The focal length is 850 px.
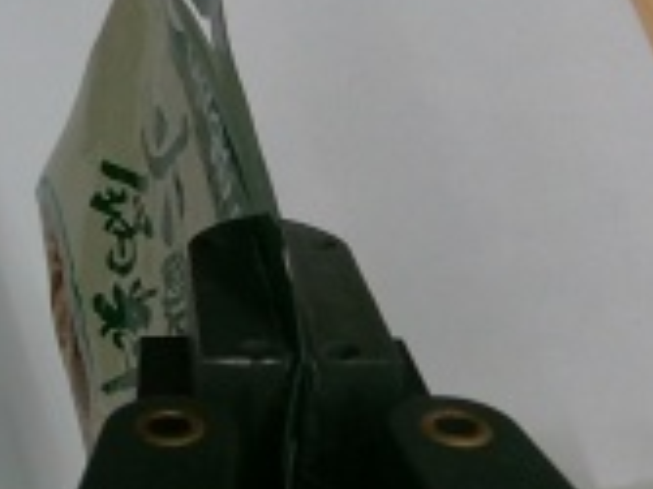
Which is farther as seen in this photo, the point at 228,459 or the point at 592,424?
the point at 592,424

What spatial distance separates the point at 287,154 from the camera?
1.193 ft

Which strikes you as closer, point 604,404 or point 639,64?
point 604,404

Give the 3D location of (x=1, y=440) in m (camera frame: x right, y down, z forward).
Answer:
(-0.118, 0.072, 0.296)

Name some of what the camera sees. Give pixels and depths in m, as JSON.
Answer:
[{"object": "glossy green pouch", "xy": [150, 185], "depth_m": 0.143}]

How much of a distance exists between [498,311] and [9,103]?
22.3 centimetres

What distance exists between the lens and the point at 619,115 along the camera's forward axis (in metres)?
0.429

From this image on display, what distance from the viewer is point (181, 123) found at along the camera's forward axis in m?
0.122

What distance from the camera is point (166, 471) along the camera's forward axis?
65mm

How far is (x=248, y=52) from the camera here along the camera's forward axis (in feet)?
1.207

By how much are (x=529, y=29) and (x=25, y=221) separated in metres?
0.254

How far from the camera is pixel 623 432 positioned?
39.0cm

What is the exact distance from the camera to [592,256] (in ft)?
1.331

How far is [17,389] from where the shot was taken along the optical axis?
0.302m

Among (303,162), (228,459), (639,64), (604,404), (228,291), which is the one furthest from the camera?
(639,64)

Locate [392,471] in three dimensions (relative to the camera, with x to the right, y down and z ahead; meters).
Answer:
(0.005, 0.019, 0.072)

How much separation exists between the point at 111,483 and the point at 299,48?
0.332 m

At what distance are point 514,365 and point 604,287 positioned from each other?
0.060 metres
